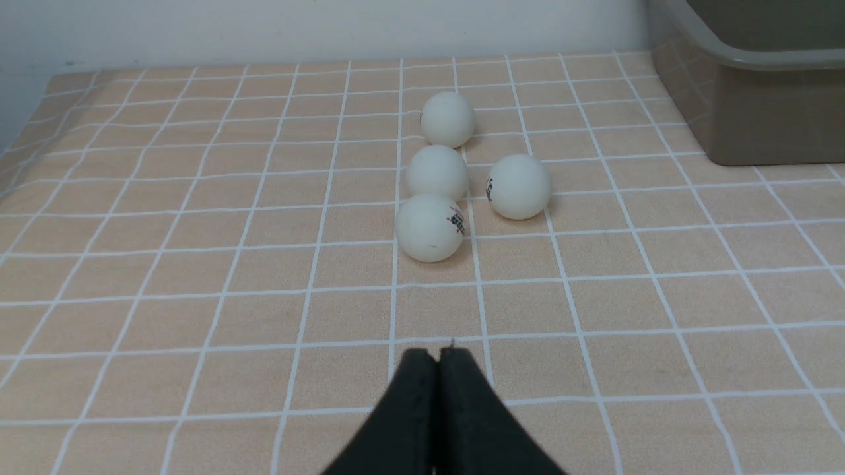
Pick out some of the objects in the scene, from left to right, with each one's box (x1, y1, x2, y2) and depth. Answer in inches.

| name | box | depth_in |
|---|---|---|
| white ball | [395, 194, 465, 263] | 12.7 |
| white ball | [405, 145, 469, 201] | 14.4 |
| white ball | [420, 92, 475, 148] | 16.7 |
| white ball | [486, 154, 552, 220] | 13.9 |
| gray plastic bin | [648, 0, 845, 166] | 13.8 |

